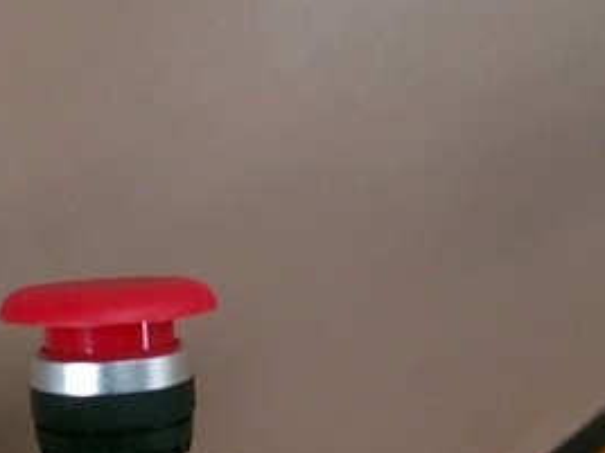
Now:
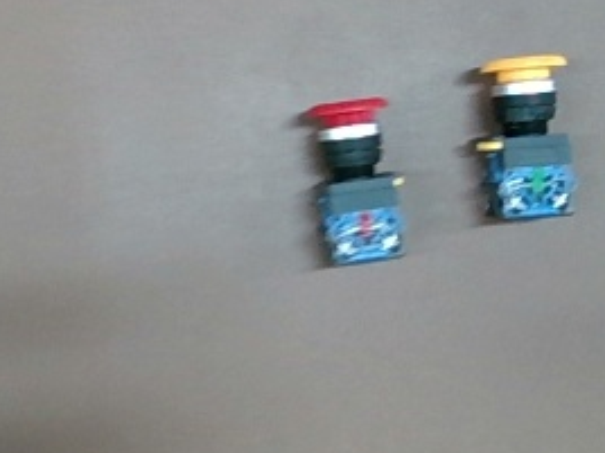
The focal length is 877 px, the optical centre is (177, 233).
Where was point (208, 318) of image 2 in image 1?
out of view
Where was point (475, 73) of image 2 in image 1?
out of view
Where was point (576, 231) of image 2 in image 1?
out of view
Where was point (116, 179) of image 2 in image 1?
out of view
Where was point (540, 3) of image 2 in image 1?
out of view
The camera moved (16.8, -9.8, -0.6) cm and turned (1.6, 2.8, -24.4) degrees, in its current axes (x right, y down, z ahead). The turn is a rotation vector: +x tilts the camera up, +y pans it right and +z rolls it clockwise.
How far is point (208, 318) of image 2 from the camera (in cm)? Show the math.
In image 1: out of view, so can't triangulate
Depth ≈ 43.6 cm
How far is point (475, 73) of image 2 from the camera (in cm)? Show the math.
In image 1: out of view, so can't triangulate
Depth ≈ 43.5 cm
